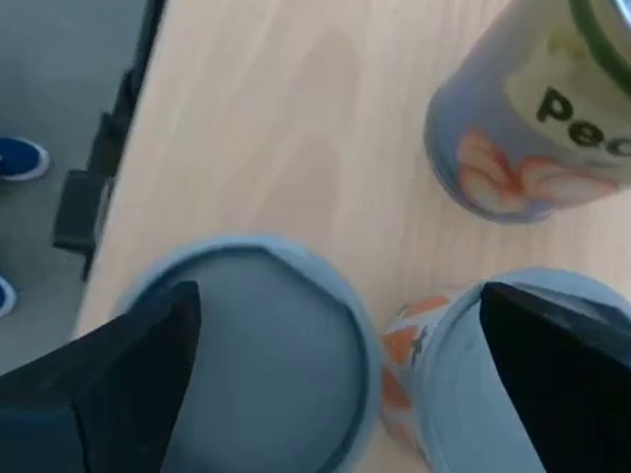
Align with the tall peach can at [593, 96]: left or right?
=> right
